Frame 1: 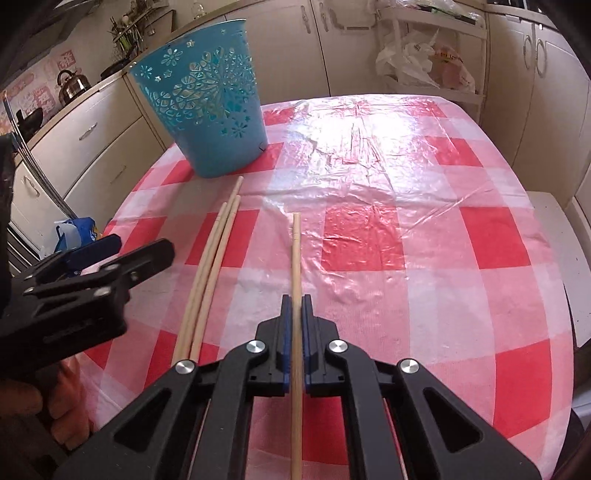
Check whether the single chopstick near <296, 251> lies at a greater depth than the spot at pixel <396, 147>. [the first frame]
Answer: No.
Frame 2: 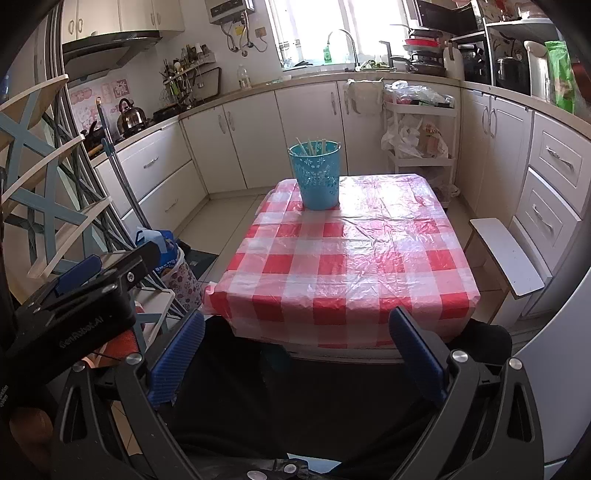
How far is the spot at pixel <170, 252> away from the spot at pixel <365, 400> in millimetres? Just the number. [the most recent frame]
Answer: 852
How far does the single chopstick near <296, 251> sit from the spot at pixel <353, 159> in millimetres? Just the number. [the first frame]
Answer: 114
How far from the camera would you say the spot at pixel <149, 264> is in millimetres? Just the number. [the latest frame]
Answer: 122
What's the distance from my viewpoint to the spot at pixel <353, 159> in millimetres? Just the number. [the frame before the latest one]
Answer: 203
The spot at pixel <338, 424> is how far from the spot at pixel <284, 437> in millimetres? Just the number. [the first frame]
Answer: 29
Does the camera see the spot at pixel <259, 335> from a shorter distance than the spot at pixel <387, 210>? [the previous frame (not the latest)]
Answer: Yes.
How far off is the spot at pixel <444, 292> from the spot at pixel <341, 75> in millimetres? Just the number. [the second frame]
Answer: 1220
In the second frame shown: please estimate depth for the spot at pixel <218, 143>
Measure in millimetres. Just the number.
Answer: 1425
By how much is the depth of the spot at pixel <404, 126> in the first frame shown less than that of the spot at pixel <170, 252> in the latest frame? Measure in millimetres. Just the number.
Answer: 549
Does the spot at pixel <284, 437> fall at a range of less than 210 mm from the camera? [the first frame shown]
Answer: Yes.
